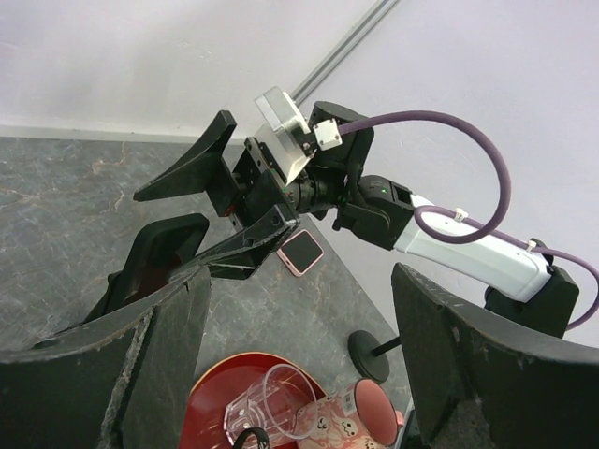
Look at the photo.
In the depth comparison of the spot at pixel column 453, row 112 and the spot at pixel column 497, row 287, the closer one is the spot at pixel column 497, row 287.
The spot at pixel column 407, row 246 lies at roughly 415mm from the camera.
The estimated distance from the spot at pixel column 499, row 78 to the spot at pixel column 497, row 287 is 533mm.
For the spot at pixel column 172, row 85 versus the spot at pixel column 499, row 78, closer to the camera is the spot at pixel column 172, row 85.
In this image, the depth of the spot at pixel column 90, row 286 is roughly 430mm.
